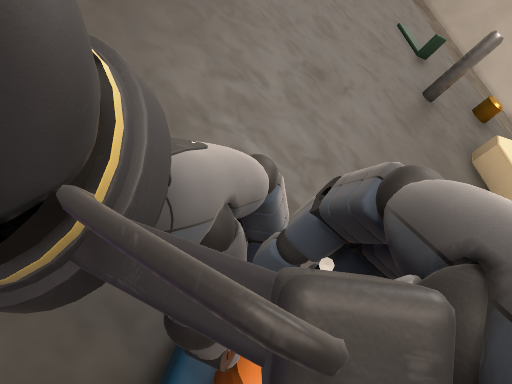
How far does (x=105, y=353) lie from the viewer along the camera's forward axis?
0.231m

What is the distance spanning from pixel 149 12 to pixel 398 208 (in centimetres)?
38.8

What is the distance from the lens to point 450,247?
7.8cm

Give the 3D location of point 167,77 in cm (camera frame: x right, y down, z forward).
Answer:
(-7.3, -9.5, 38.6)

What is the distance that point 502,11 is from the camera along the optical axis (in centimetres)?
446.6

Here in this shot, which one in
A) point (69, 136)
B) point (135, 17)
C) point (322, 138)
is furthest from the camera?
point (322, 138)

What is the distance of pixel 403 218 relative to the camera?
0.095 meters

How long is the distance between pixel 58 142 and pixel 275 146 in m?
0.350

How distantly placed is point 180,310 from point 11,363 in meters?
0.177

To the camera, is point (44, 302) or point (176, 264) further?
point (44, 302)

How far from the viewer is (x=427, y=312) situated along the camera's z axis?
45 millimetres

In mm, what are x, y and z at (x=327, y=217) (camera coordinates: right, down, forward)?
(22, 8, 146)

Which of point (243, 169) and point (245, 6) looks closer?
point (243, 169)

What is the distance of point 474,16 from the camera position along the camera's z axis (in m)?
4.681

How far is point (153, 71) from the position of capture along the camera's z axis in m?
0.380

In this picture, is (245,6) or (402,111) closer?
(245,6)

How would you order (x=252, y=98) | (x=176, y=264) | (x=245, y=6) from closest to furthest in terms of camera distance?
(x=176, y=264)
(x=252, y=98)
(x=245, y=6)

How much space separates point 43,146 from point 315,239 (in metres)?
0.104

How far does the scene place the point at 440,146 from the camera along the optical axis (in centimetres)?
65.2

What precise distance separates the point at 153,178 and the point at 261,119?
13.41 inches

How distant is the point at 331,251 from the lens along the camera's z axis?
0.527ft

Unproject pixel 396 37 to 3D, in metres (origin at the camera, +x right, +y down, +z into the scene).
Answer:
(0.251, -0.276, 0.833)

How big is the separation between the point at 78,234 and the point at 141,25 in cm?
36.0
